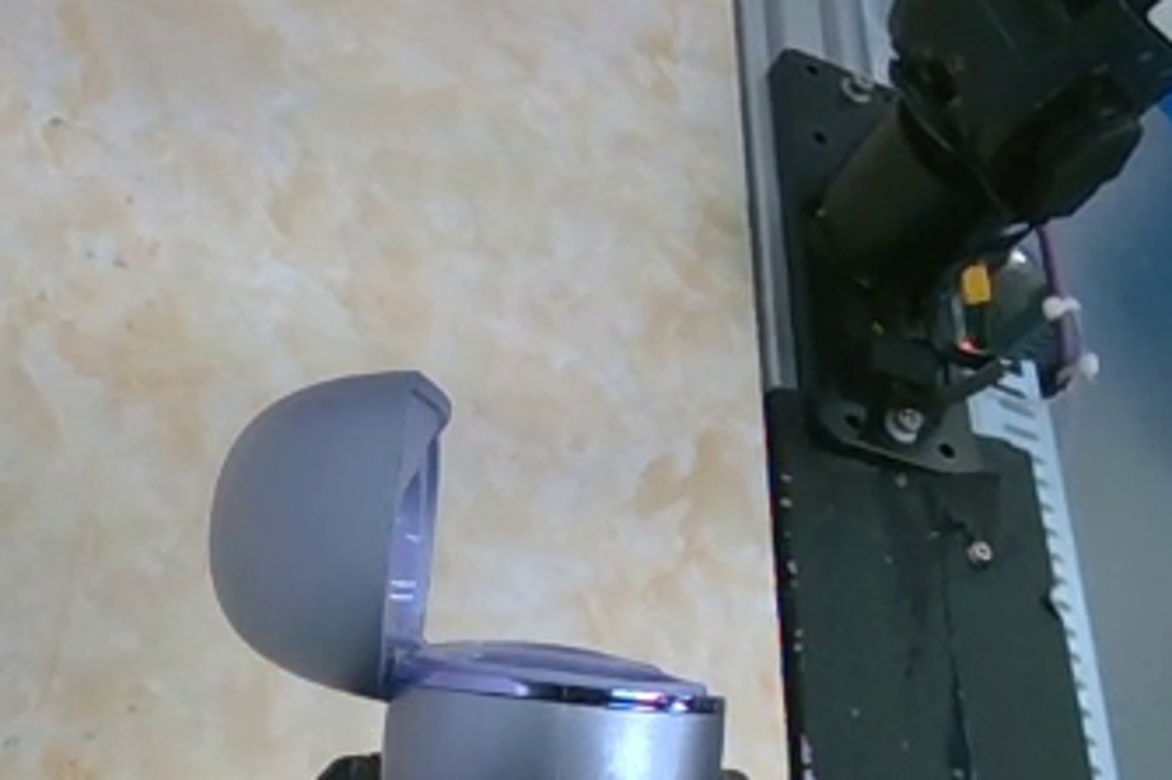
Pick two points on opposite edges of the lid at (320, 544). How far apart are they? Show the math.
True span ≈ 2.4 cm
Endpoints: (305, 675), (341, 380)
Span in pixels = √((341 − 305)² + (675 − 380)²) = 297 px
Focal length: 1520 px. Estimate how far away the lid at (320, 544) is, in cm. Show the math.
Distance = focal length × true span / span in pixels = 1520 × 2.4 / 297 = 12.3 cm
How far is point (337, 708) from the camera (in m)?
0.403
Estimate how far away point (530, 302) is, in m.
0.505
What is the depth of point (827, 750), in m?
0.469
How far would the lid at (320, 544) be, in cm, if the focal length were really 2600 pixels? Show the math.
Distance = focal length × true span / span in pixels = 2600 × 2.4 / 297 = 21.0 cm
